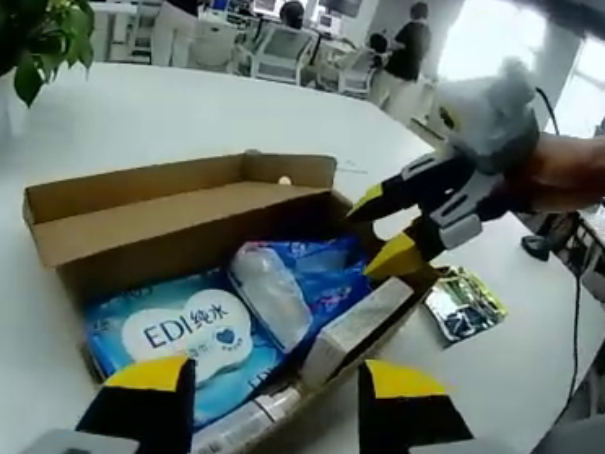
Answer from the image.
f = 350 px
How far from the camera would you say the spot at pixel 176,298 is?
Roughly 0.261 meters
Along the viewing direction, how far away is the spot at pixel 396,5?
Roughly 4.933 meters
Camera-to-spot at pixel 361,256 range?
Roughly 0.343 meters
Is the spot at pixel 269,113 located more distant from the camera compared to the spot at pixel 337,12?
Nope
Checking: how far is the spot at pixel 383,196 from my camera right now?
Roughly 0.308 meters
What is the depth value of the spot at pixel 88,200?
Roughly 0.313 meters
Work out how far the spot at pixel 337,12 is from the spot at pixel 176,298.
Roughly 3.796 meters
